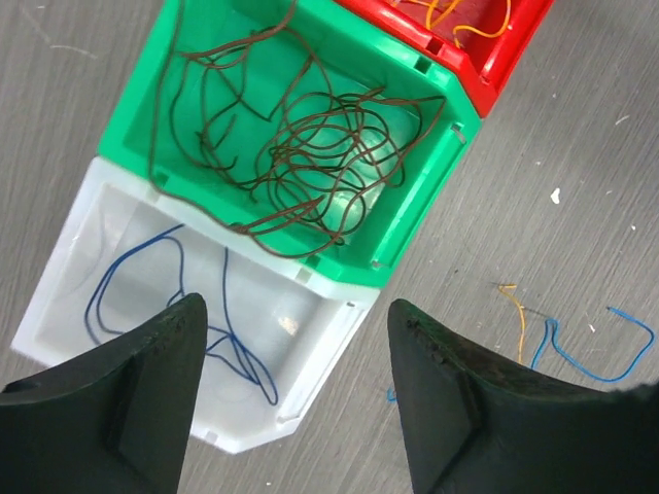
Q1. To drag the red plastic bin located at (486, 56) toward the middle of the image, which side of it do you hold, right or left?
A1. left

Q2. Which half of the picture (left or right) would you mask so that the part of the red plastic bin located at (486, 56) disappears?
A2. right

